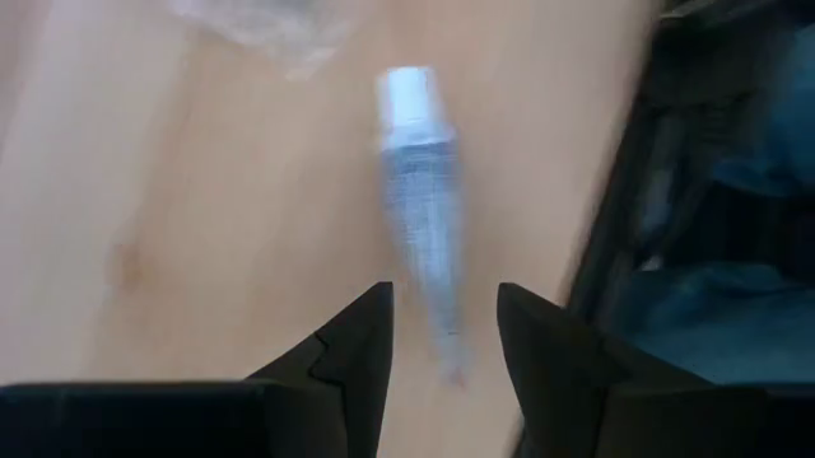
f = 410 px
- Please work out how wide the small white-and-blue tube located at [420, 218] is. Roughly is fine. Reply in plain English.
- 1 inch, roughly.
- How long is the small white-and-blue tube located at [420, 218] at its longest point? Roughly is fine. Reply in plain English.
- It's 4 inches long.
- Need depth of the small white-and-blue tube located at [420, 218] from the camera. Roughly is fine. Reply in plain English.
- Looks like 5 inches.
